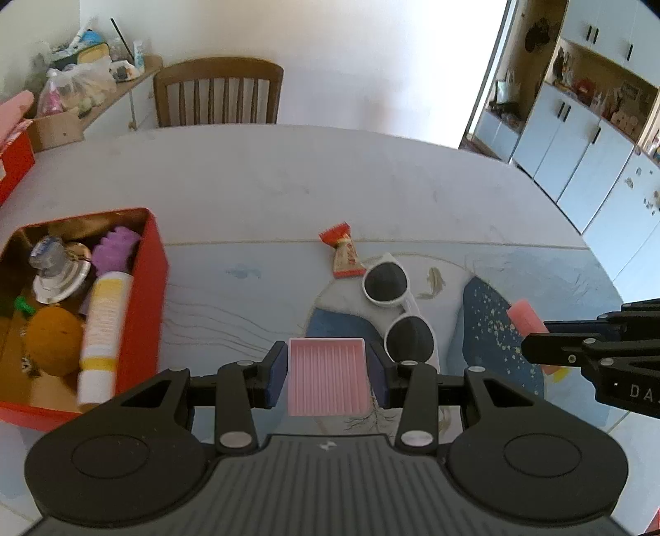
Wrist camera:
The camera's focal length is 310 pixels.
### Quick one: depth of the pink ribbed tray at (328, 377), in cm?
~14.8 cm.

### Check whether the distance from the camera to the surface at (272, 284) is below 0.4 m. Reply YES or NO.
YES.

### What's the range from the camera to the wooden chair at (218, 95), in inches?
~36.1 in.

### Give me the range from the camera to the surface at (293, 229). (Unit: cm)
~33.1 cm.

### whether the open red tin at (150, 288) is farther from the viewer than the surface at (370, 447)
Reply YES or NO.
YES.

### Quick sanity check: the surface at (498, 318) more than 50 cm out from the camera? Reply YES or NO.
NO.

